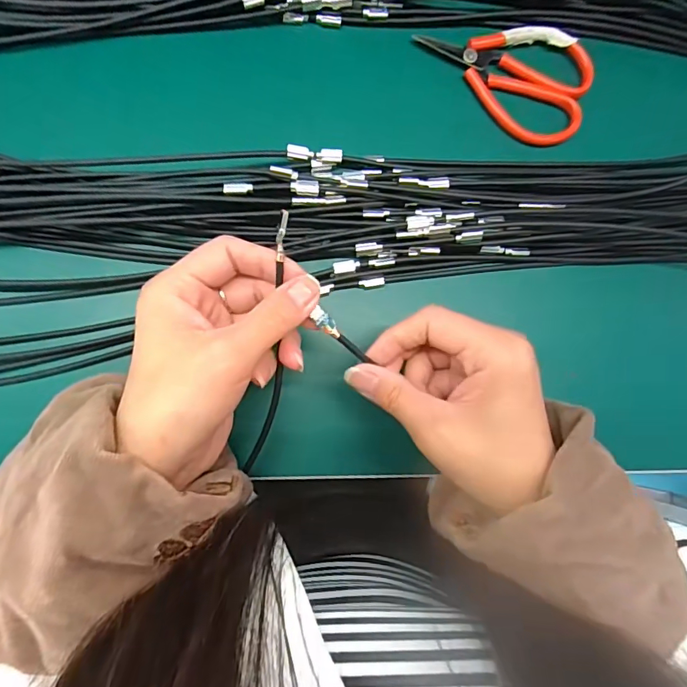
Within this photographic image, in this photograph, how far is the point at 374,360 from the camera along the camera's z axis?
0.245 meters

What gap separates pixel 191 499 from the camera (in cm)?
19.1

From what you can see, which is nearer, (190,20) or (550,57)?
(190,20)

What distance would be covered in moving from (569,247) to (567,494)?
0.589 ft

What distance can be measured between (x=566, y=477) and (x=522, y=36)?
0.972 ft

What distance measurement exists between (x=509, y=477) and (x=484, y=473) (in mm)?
11

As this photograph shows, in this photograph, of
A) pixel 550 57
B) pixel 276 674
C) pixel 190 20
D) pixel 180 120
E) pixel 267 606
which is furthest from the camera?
pixel 180 120

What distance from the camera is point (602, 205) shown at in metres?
0.301

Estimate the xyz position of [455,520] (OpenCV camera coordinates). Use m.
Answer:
(0.059, 0.094, 0.240)

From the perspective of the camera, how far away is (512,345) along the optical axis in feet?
0.693

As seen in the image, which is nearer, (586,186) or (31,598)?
(31,598)

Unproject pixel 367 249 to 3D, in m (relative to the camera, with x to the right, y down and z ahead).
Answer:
(0.016, -0.060, 0.290)

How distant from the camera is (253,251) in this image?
23.0 cm

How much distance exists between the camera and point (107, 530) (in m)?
0.180

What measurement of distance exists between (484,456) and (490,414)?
0.78 inches

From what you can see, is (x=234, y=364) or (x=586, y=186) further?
(x=586, y=186)

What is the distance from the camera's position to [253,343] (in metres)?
0.206

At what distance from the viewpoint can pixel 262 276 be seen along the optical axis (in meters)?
0.237

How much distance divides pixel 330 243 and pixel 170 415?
15.0cm

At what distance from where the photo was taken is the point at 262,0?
288 millimetres

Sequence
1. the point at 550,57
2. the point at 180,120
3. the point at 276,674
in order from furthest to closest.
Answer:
the point at 180,120 → the point at 550,57 → the point at 276,674

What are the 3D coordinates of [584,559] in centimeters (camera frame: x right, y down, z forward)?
(10.6, 9.4, 19.9)

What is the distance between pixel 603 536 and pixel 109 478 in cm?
21.1
